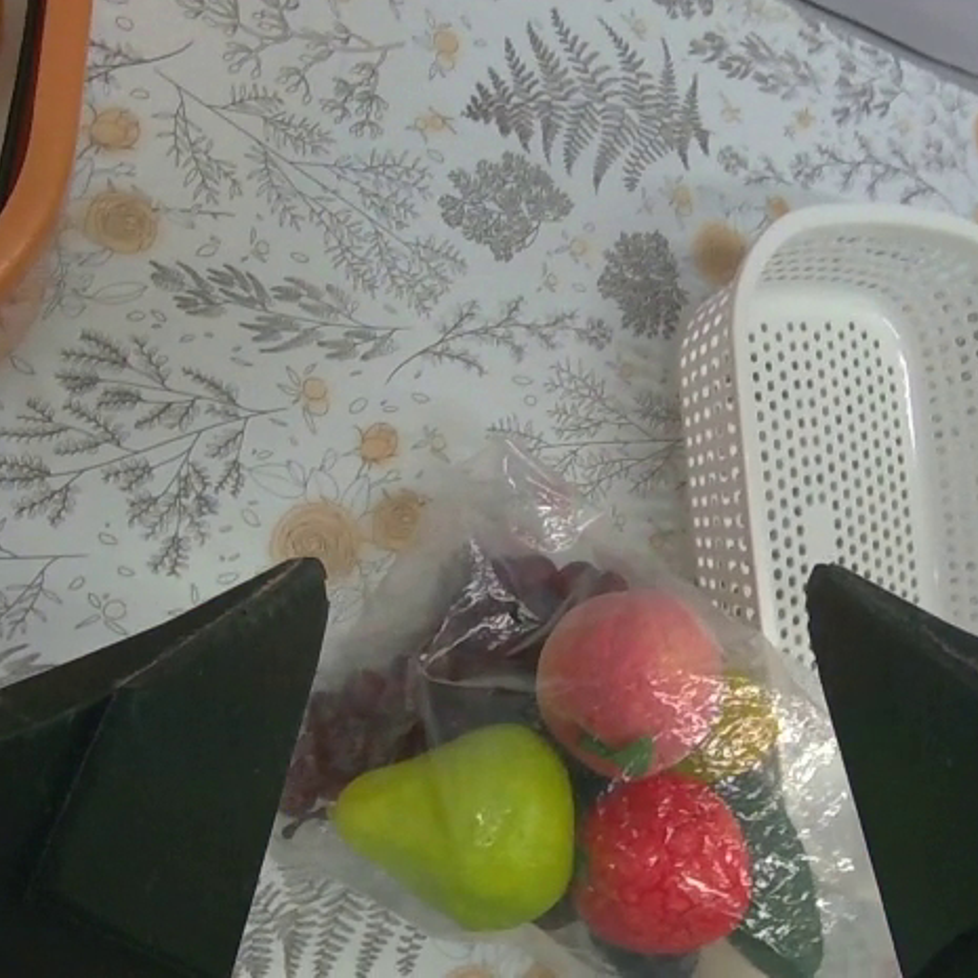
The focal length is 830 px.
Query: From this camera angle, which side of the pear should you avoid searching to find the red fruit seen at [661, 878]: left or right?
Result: left
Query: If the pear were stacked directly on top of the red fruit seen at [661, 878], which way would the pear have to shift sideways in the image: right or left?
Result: right
